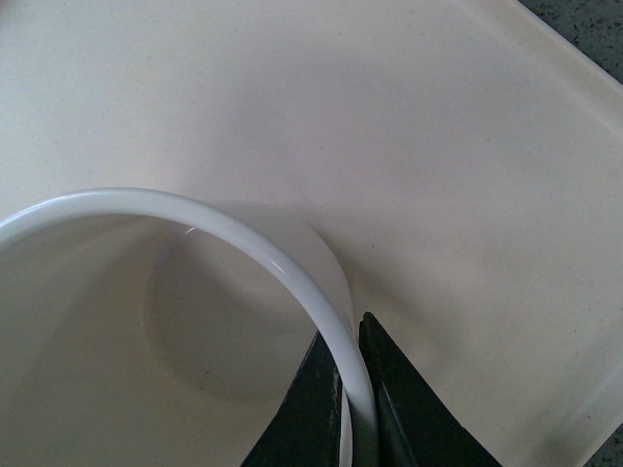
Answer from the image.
the surface at (270, 117) depth estimate: 6.5 in.
the surface at (589, 253) camera distance: 6.4 in.
the surface at (425, 101) depth from viewpoint: 6.4 in.
closer: the surface at (238, 5) or the surface at (31, 252): The surface at (31, 252).
estimated depth of the surface at (267, 70): 6.5 in.
